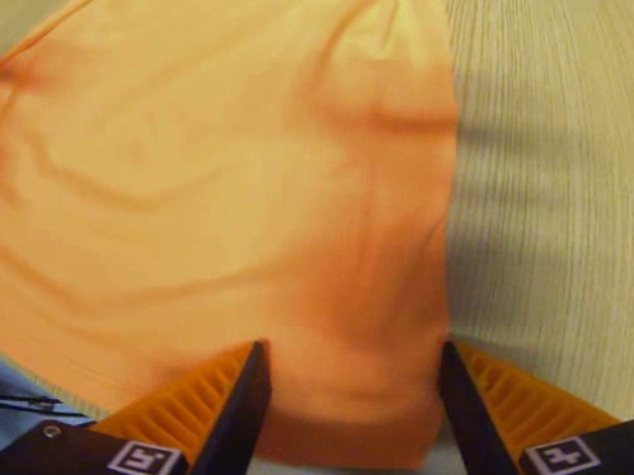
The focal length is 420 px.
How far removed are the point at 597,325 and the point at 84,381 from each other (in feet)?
0.69

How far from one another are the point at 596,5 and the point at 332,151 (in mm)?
244

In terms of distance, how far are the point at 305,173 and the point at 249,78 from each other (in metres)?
0.07

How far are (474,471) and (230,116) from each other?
18.3 centimetres

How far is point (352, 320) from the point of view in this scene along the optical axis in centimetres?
14.3

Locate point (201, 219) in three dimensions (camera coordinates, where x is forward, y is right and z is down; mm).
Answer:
(161, -47, -8)

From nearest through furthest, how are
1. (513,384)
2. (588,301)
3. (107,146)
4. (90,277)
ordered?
1. (513,384)
2. (588,301)
3. (90,277)
4. (107,146)

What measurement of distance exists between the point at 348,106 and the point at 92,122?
134 mm

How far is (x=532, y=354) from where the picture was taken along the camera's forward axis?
0.434 ft

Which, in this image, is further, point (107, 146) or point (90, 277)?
point (107, 146)

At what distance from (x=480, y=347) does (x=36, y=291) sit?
7.50 inches

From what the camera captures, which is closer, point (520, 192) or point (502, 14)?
point (520, 192)

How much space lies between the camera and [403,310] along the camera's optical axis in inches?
5.65

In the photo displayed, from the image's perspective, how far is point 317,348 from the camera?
0.14 meters

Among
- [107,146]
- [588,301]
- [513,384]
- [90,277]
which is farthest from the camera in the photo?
[107,146]

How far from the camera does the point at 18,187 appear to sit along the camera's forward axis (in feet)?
0.56

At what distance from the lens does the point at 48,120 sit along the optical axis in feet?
0.61

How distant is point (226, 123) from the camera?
0.17 meters

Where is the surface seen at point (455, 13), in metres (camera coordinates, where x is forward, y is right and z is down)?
(0.198, 0.082, -0.150)

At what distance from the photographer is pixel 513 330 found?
0.14 meters

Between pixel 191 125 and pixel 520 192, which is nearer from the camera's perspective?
pixel 520 192

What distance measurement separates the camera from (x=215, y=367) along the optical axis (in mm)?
129

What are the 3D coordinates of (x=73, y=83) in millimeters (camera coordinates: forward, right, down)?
(195, -149, -97)
